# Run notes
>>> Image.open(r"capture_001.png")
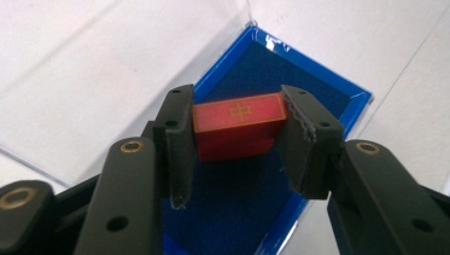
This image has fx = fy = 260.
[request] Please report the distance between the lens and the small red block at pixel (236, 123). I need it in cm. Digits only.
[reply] 9.8
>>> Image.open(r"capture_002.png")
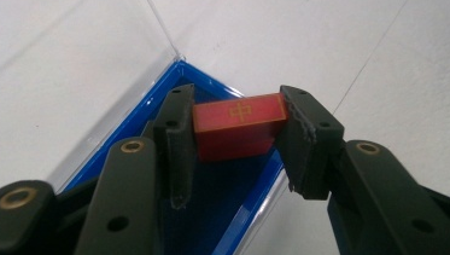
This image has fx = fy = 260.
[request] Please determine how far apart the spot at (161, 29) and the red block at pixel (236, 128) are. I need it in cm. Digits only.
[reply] 11.9
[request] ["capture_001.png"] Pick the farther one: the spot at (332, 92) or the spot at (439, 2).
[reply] spot at (439, 2)
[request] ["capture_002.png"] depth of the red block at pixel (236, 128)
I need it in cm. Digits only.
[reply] 9.9
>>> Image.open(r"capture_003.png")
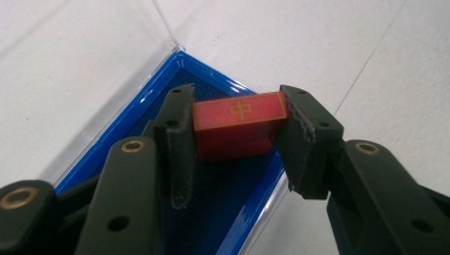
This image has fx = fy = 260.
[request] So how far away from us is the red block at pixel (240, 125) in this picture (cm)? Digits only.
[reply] 9.7
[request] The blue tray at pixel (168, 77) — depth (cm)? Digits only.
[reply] 13.9
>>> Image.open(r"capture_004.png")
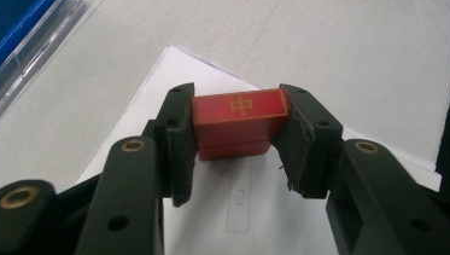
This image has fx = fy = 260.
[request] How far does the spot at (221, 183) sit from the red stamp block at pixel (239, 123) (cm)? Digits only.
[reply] 3.7
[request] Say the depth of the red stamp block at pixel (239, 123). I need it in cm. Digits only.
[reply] 9.6
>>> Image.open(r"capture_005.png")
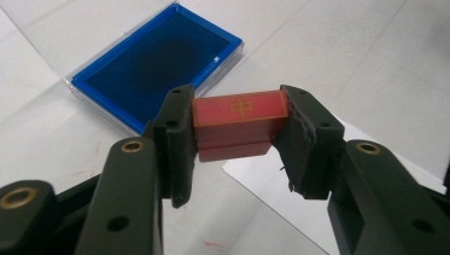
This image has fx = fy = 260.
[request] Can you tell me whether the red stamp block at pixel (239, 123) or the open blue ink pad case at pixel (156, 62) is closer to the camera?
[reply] red stamp block
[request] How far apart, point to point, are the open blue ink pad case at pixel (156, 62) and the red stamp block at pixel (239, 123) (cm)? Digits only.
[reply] 15.6
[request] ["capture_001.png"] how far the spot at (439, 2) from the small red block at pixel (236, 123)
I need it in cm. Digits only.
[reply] 20.7
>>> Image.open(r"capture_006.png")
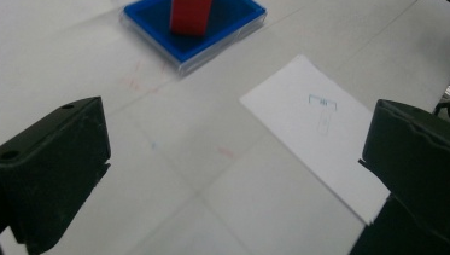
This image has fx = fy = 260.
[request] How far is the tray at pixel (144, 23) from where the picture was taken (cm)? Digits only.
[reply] 24.3
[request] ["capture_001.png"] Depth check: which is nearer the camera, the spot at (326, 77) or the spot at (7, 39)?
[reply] spot at (326, 77)
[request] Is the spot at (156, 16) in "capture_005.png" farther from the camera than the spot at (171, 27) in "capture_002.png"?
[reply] yes
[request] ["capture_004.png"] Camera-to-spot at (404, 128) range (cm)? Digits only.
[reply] 13.4
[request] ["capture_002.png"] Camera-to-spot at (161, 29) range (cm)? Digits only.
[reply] 18.2
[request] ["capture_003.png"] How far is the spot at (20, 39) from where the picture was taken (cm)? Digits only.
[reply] 16.4
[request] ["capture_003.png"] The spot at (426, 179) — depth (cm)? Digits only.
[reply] 14.1
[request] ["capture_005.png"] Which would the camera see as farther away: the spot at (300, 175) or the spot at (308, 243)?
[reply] spot at (308, 243)
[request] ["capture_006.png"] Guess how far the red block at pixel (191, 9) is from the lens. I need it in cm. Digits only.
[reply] 23.3
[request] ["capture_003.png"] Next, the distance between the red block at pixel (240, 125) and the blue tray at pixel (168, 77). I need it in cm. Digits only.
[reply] 6.1
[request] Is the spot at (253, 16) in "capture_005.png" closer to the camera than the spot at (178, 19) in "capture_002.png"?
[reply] no
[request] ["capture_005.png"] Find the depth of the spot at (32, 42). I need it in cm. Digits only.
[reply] 24.0
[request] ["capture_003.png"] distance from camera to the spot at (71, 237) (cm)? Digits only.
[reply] 6.3
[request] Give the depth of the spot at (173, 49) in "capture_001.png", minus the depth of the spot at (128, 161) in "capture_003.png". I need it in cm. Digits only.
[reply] 10.6
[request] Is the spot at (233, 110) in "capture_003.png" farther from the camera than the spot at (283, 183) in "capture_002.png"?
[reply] no
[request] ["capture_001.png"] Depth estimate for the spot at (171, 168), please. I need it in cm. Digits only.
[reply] 8.3
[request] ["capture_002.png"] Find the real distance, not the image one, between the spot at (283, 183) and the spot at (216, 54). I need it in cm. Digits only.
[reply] 9.4
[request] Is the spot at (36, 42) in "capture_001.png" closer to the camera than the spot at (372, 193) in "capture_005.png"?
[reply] no
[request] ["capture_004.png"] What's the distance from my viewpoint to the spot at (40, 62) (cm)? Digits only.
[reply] 13.5
